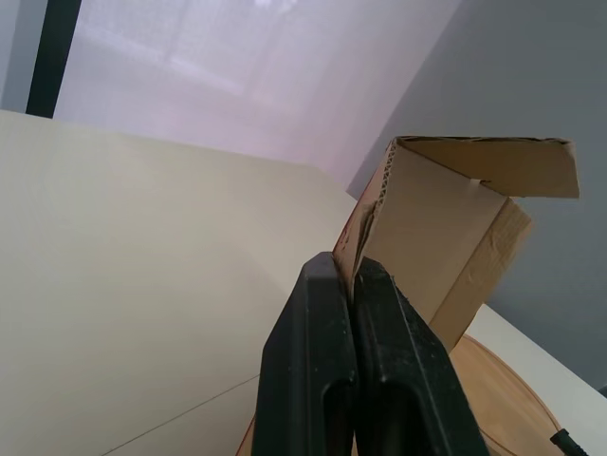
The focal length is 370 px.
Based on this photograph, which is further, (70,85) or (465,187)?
(70,85)

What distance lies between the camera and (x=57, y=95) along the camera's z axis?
0.562m

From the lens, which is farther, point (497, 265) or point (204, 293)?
point (204, 293)

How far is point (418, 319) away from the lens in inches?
2.64

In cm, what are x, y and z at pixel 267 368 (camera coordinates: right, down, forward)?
(-0.6, 2.3, 6.1)

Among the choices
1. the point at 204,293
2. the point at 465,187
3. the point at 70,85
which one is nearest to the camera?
the point at 465,187

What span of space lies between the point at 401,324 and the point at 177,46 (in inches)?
26.87

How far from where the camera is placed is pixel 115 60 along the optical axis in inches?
22.88

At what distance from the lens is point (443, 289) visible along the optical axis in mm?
208

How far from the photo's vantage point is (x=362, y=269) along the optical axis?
7.7 cm

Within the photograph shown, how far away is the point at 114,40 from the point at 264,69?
278 millimetres

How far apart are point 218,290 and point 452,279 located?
0.655 ft

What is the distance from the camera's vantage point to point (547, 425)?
391mm

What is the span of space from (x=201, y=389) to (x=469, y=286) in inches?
6.92

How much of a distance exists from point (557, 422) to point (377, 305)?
477mm

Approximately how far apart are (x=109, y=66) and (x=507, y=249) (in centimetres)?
62.4

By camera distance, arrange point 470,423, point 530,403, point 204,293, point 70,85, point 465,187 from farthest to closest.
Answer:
1. point 70,85
2. point 530,403
3. point 204,293
4. point 465,187
5. point 470,423

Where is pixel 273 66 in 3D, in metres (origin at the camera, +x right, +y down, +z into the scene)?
(-0.062, -0.325, 0.749)

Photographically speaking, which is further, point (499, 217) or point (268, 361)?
point (499, 217)

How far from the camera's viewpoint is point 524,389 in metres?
0.434

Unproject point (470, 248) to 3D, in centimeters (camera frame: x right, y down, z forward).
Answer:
(9.1, 1.1, 20.3)

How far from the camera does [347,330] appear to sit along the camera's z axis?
0.063m

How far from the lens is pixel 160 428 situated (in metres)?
0.201
